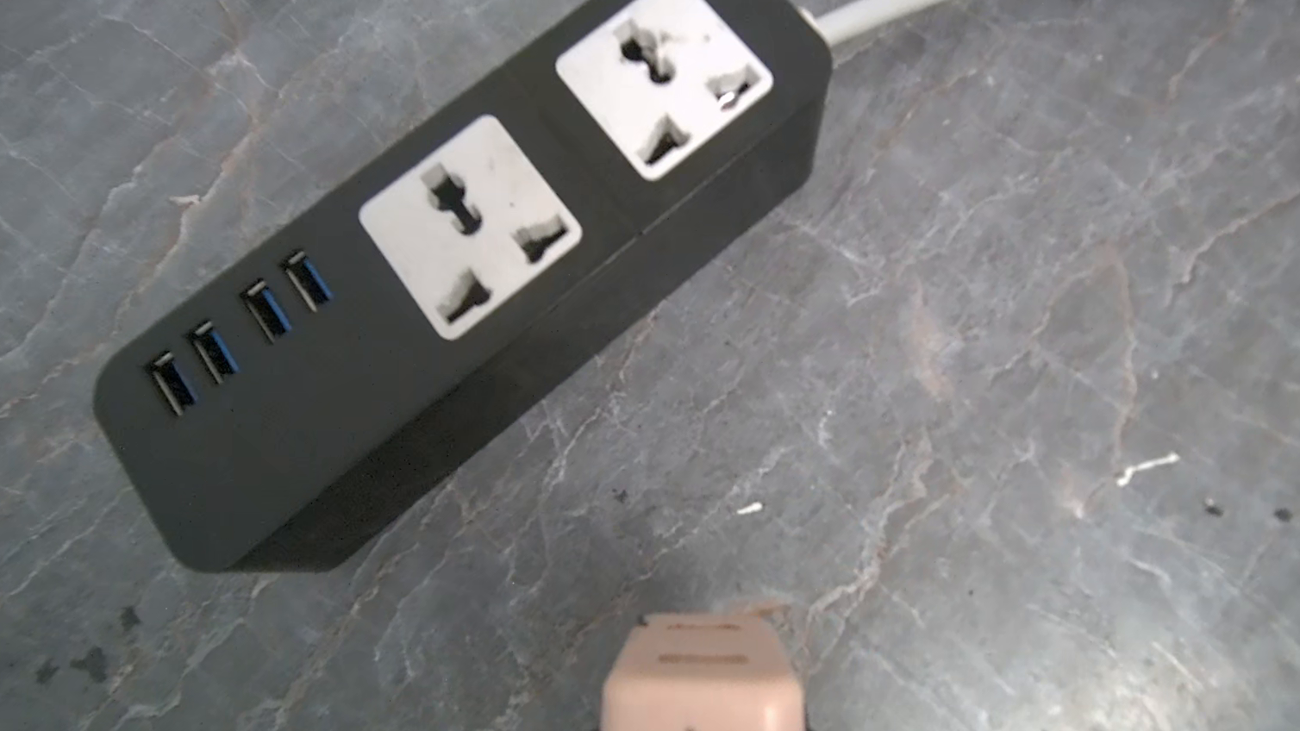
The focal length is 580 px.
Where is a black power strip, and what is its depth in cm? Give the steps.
Location: (389, 330)
Edges: (151, 515), (808, 21)
Span in pixels = sqrt((808 - 151)^2 + (515 - 21)^2) = 822 px
True span ≈ 15.8 cm
Depth = focal length * true span / span in pixels = 580 * 15.8 / 822 = 11.1 cm
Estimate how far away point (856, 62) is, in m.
0.154
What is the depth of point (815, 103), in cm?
12.1
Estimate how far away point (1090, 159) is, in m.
0.147
